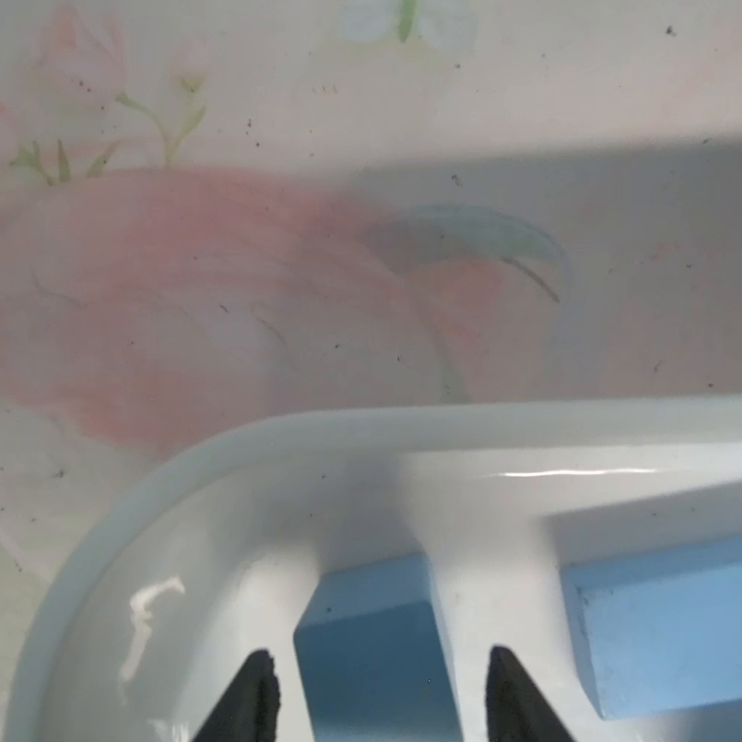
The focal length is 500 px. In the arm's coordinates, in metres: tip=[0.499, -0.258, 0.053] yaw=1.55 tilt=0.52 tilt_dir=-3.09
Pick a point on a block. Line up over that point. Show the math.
Block: at (737, 617)
Spot straight below the gripper: (380, 637)
Gap right in the image ≈ 0.080 m
Gap up in the image ≈ 0.001 m
Image right, in the arm's axes = (cos(yaw), sin(yaw)) = (cos(1.55), sin(1.55)) = (0.021, 1.000)
Image up, in the arm's axes = (-sin(yaw), cos(yaw)) = (-1.000, 0.021)
Move = gap right * image right + gap up * image up = 0.080 * (0.021, 1.000) + 0.001 * (-1.000, 0.021) = (0.001, 0.080) m
Goal = tip + move = (0.499, -0.258) + (0.001, 0.080) = (0.500, -0.178) m
Length of the move = sqrt(0.001^2 + 0.080^2) = 0.080 m
Lined up before moving (within 0.02 m)? 0.080 >= 0.02, so no
